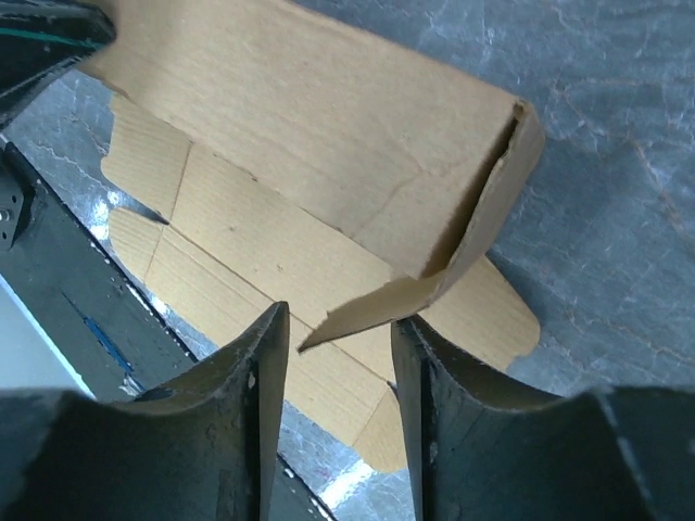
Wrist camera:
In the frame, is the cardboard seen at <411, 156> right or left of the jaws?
right
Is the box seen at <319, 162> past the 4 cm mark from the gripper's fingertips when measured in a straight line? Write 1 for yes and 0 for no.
1
